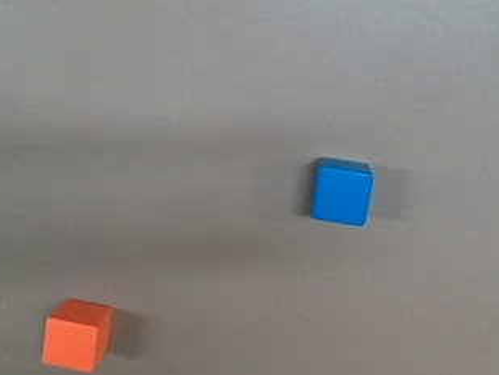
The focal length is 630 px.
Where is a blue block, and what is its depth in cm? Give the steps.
Location: (344, 185)
Edges: (339, 222), (346, 161)
Apparent size = √((346 − 339)² + (222 − 161)²) = 61 px
Actual size ≈ 5.6 cm
Distance from the camera = focal length × actual size / apparent size = 630 × 5.6 / 61 = 57.8 cm
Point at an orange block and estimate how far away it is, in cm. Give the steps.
Location: (78, 327)
Edges: (70, 367), (83, 300)
Apparent size = √((83 − 70)² + (367 − 300)²) = 68 px
Actual size ≈ 6.6 cm
Distance from the camera = focal length × actual size / apparent size = 630 × 6.6 / 68 = 61.1 cm
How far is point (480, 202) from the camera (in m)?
0.613
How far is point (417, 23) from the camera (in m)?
0.571
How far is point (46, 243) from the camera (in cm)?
62.9
